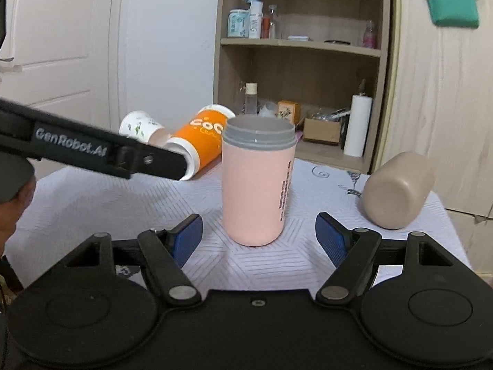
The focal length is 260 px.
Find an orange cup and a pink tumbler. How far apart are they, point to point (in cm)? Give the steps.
Orange cup: at (199, 141), depth ≈ 34.5 cm
Pink tumbler: at (258, 146), depth ≈ 19.1 cm
Gap across the image ≈ 8.2 cm
Depth gap = 34.5 - 19.1 = 15.4 cm
Straight-line distance = √(gap across the image² + depth gap²) = √(8.2² + 15.4²) = 17.4 cm
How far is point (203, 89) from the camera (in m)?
1.19
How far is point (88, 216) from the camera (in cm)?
24.5
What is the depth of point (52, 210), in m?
0.24
